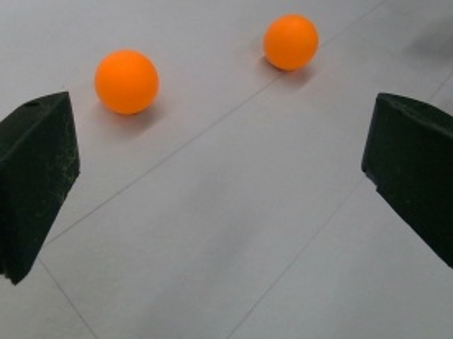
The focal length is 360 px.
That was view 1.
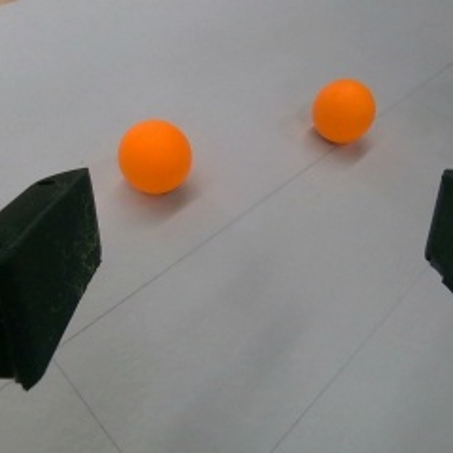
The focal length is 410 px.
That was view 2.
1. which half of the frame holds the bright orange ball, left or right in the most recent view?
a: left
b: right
a
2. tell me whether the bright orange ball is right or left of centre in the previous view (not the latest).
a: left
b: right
a
